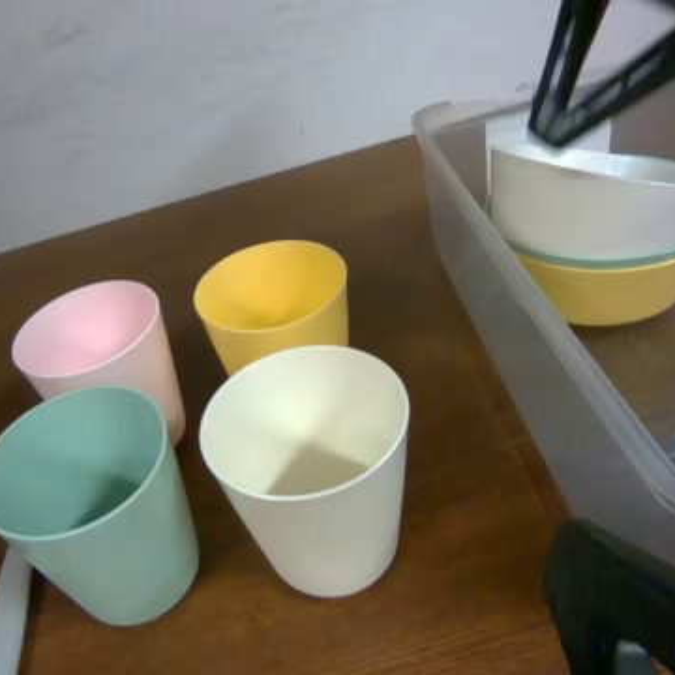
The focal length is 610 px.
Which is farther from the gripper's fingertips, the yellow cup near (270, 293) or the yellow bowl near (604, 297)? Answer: The yellow bowl.
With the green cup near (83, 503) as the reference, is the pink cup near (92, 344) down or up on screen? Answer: Up.
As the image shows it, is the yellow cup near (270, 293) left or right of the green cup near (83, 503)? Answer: Right.
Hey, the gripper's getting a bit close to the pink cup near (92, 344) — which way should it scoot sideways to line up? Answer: Left.
